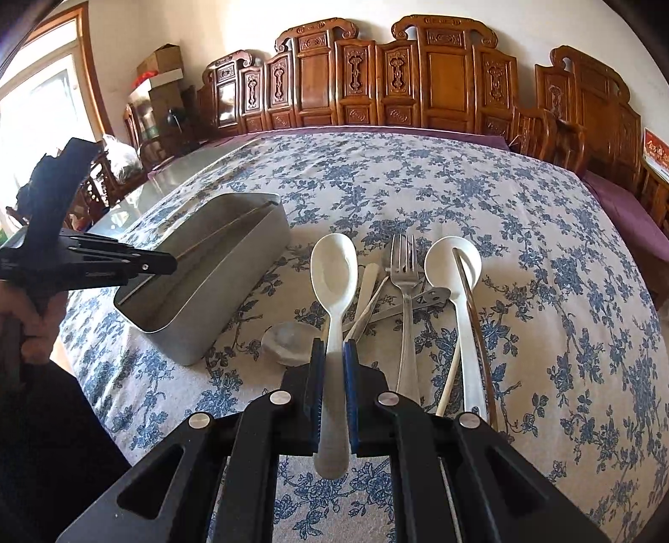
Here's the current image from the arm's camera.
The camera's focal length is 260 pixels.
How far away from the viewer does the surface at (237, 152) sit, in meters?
Roughly 0.695 m.
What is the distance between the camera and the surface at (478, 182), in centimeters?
Estimated at 38.4 cm.
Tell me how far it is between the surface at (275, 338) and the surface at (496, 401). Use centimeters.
They're about 18.1 cm apart.
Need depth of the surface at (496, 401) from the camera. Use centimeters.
Somewhere near 14.7 cm.
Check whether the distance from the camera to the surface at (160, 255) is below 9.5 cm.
no
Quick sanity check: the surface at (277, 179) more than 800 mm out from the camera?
no
